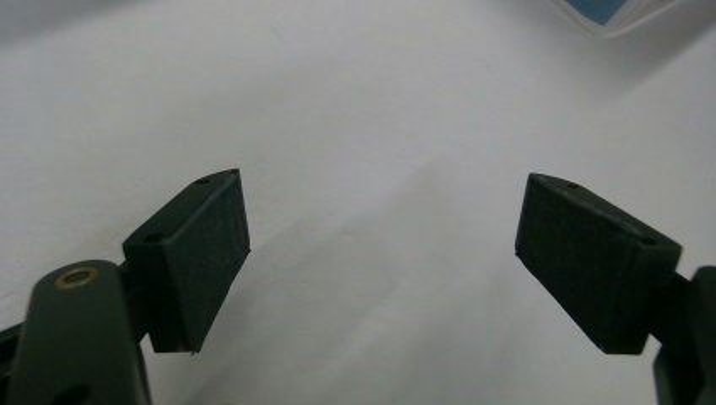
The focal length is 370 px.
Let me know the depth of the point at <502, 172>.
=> 15.5 cm from the camera.
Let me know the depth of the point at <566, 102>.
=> 17.9 cm from the camera.
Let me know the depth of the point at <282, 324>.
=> 11.7 cm from the camera.
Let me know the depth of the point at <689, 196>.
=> 16.8 cm from the camera.
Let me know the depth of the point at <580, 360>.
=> 12.8 cm from the camera.
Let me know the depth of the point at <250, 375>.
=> 10.9 cm from the camera.
